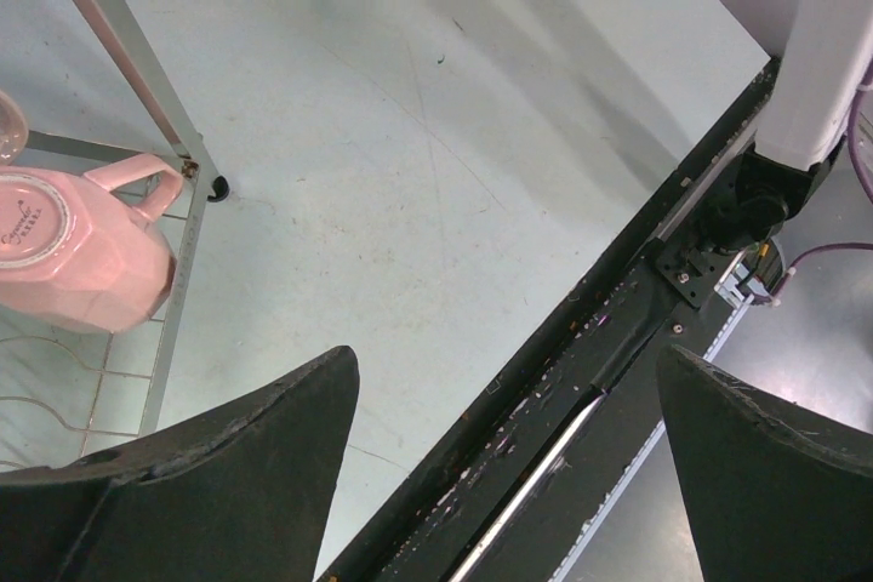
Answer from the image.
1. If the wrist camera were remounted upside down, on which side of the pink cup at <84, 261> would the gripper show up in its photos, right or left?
left
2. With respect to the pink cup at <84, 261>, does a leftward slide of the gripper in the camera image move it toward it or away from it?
toward it
